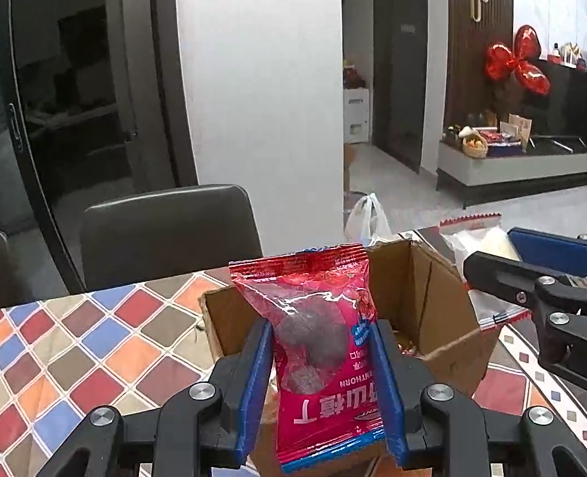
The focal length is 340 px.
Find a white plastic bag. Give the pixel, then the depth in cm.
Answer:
(367, 216), 157.2 cm

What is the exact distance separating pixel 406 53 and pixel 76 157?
2.634 metres

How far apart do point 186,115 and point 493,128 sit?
2.104 metres

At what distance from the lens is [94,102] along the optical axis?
48.83 inches

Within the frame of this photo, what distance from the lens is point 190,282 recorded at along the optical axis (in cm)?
55.4

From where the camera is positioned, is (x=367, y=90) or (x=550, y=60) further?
(x=367, y=90)

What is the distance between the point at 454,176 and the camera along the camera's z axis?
7.235 ft

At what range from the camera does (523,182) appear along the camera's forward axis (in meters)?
2.201

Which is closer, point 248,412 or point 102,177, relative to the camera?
point 248,412

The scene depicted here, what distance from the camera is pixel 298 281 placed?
0.412 feet

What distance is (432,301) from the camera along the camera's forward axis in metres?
0.347

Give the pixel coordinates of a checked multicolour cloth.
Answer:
(19, 364)

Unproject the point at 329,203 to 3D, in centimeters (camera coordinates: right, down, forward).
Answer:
(15.8, -15.4, 148.6)

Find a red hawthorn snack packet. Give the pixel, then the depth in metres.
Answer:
[318,347], 0.111 metres

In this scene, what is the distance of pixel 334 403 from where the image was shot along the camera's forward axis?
107mm

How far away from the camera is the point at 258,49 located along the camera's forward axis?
107.6 centimetres

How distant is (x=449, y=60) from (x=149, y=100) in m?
1.958

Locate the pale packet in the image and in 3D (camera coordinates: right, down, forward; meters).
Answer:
[477,239], at (0.093, 0.001, 0.156)

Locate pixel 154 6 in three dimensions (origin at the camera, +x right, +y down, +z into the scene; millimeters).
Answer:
(-501, -801, 920)

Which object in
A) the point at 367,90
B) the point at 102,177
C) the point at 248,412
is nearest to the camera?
the point at 248,412

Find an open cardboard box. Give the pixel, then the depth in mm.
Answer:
[441,308], 334 mm

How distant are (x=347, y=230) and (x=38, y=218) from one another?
148.6 cm
